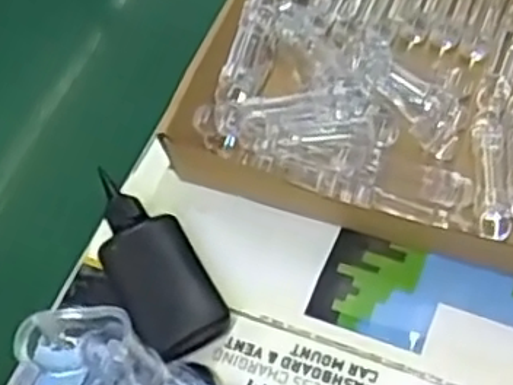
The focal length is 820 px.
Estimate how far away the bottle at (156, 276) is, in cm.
53.0
